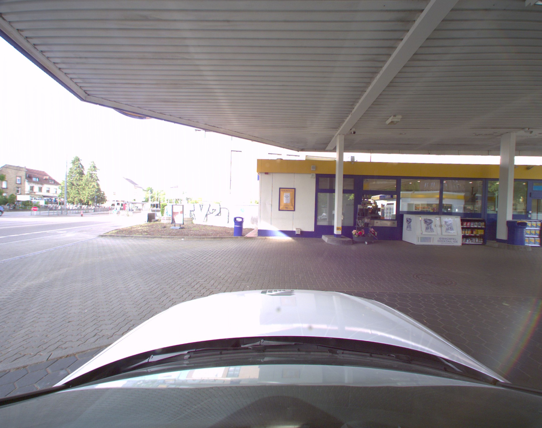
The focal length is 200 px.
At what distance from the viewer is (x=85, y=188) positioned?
208ft

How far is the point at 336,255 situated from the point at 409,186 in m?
9.24

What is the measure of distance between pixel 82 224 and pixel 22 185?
72.1 meters

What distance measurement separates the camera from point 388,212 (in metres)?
9.62

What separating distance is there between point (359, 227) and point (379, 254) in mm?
1956

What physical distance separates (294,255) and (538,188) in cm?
1172

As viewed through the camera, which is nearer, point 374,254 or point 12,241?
point 374,254

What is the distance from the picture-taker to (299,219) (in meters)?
9.35

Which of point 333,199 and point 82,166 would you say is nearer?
point 333,199

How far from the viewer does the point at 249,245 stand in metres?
7.70

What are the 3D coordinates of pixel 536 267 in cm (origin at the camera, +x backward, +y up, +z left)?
(-554, -148, -716)

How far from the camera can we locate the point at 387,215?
32.6 feet

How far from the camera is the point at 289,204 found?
367 inches

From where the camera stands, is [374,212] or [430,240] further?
[374,212]

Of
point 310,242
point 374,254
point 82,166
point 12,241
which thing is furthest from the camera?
point 82,166

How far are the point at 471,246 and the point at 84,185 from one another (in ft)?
283

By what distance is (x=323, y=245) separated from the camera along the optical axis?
7.67 meters

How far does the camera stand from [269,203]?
937cm

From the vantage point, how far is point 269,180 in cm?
940

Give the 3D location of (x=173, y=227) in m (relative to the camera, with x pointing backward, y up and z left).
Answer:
(-14.52, -1.01, 7.24)

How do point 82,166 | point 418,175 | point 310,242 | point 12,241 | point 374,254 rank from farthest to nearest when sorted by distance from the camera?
point 82,166 → point 12,241 → point 418,175 → point 310,242 → point 374,254

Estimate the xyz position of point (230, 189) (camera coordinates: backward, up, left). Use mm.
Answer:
(-39935, 4484, 8654)

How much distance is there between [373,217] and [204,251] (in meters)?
8.63
